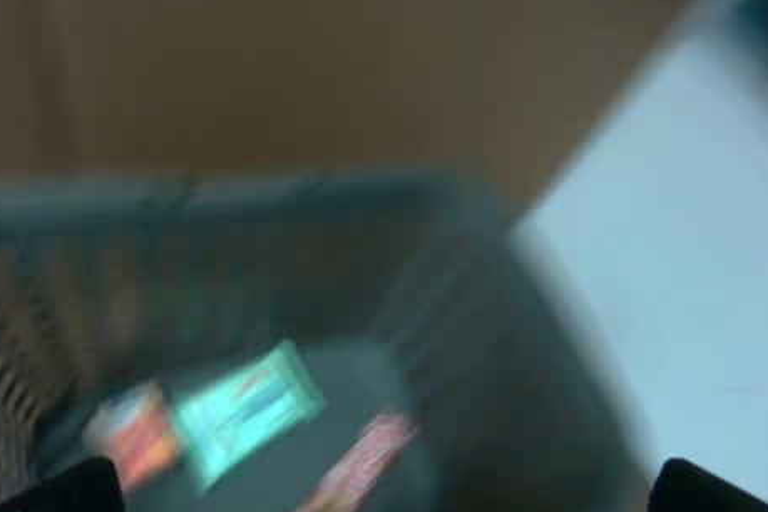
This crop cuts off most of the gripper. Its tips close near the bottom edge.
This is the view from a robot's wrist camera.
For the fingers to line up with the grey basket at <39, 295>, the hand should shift 232 mm to the left.
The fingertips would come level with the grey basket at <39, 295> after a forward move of 258 mm.
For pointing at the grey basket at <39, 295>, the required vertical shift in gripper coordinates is down.
